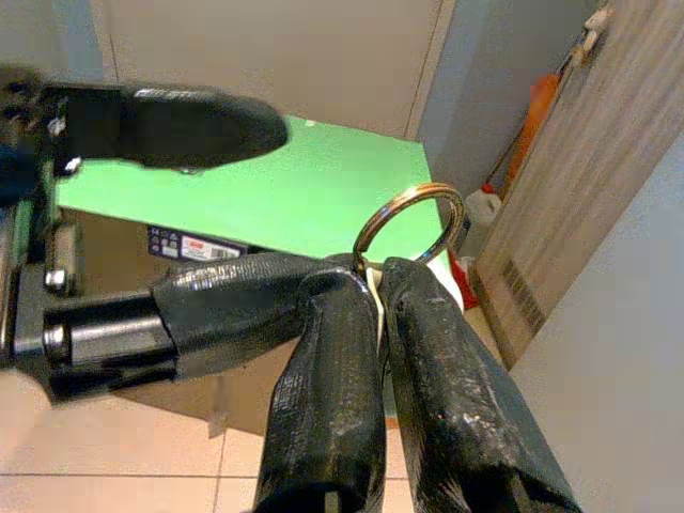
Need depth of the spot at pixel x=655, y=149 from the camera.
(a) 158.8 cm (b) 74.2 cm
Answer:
b
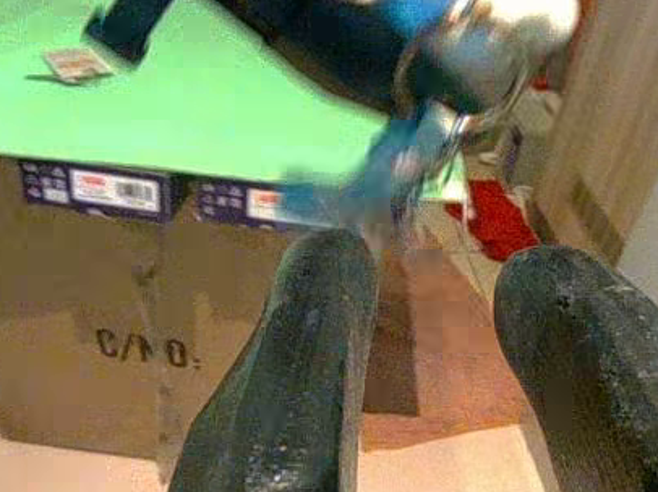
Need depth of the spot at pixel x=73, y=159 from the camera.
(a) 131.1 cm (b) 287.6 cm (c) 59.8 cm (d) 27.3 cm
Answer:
c
